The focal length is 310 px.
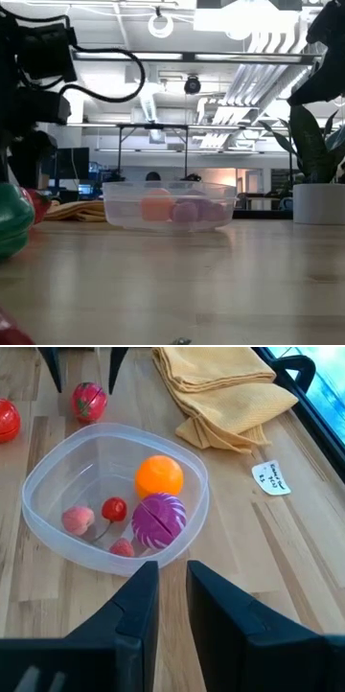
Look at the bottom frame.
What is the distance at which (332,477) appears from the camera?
0.442 m

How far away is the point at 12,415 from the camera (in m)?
0.378

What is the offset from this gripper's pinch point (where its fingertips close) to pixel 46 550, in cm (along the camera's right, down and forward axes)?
(-13.0, 1.2, 19.8)

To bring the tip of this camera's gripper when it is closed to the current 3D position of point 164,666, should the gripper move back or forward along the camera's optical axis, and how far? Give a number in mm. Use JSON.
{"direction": "forward", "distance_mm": 148}

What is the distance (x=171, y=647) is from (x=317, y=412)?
0.432 meters

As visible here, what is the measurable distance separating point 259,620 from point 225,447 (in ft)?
1.273

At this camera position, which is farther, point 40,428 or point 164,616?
point 40,428

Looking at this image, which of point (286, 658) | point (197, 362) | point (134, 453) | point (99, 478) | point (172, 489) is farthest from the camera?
point (197, 362)

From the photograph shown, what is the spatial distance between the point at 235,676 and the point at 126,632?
0.024 meters

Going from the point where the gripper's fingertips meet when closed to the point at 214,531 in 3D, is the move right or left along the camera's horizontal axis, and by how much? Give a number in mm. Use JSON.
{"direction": "right", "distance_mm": 45}

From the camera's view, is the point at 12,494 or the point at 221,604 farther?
the point at 12,494

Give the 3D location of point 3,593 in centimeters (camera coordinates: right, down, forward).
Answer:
(-15.5, 6.8, 27.2)

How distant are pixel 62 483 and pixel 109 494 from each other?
60 millimetres

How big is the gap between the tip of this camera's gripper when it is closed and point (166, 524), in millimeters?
185

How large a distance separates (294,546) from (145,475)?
0.184m

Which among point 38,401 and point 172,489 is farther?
point 38,401

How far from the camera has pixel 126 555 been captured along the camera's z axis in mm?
304

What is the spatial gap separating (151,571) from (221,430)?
1.182ft

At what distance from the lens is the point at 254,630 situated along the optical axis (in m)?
0.062

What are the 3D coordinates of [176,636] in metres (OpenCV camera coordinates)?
(0.003, 0.103, 0.275)

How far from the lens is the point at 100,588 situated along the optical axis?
0.290 metres

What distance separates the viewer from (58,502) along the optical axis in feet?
1.137

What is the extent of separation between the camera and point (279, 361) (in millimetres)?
588

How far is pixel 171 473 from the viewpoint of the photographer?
0.338 meters

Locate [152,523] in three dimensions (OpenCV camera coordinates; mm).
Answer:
(-19, 3, 296)

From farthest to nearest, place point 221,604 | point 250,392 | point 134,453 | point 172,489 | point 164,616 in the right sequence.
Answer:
point 250,392 > point 134,453 > point 172,489 > point 164,616 > point 221,604

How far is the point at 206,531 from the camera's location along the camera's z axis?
1.159 ft
